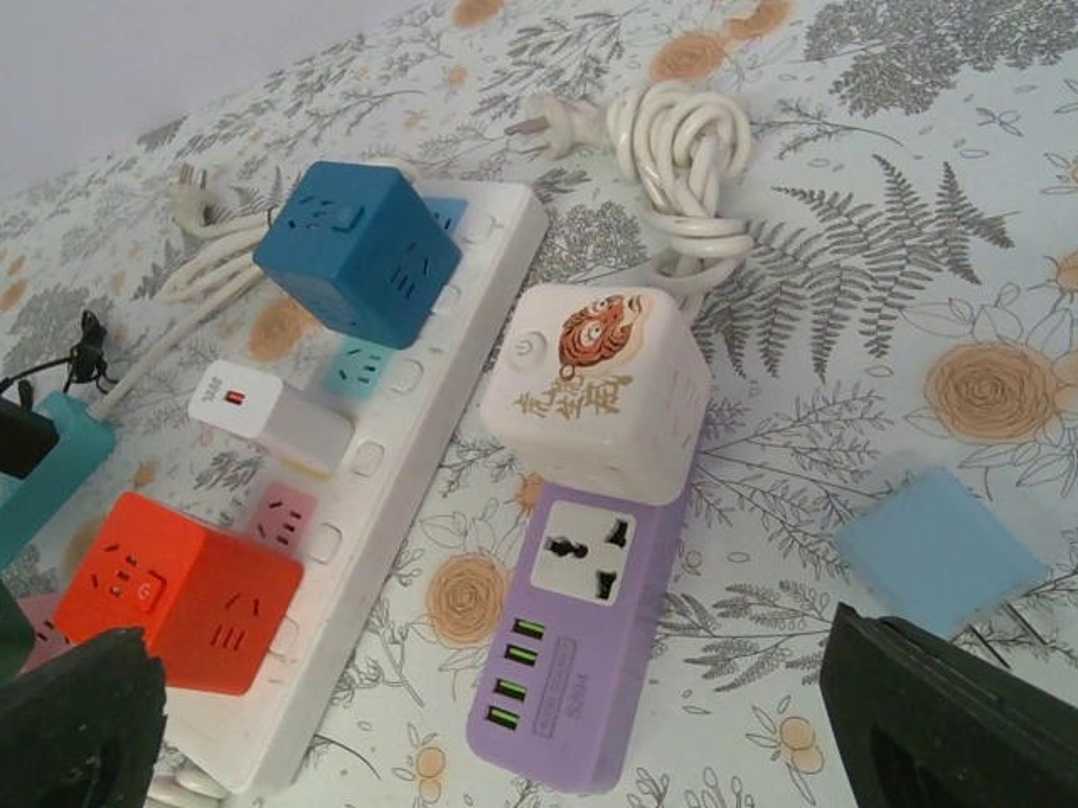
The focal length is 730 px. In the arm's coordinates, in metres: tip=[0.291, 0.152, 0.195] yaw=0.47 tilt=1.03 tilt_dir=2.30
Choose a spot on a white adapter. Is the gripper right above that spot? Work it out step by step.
White adapter: pixel (245, 403)
Going straight down, the gripper lands at: (736, 766)
Offset right in the image ≈ -0.164 m
Offset up in the image ≈ 0.136 m
Image right, in the arm's axes = (cos(yaw), sin(yaw)) = (cos(0.47), sin(0.47)) = (0.892, 0.453)
Image up, in the arm's axes = (-sin(yaw), cos(yaw)) = (-0.453, 0.892)
Move = offset right · image right + offset up · image up = -0.164 · (0.892, 0.453) + 0.136 · (-0.453, 0.892) = (-0.208, 0.047) m
New position = tip + move = (0.291, 0.152) + (-0.208, 0.047) = (0.083, 0.199) m
Distance to move = √((-0.208)² + 0.047²) = 0.213 m
Lined up (within 0.02 m)? 0.213 ≥ 0.02, so no
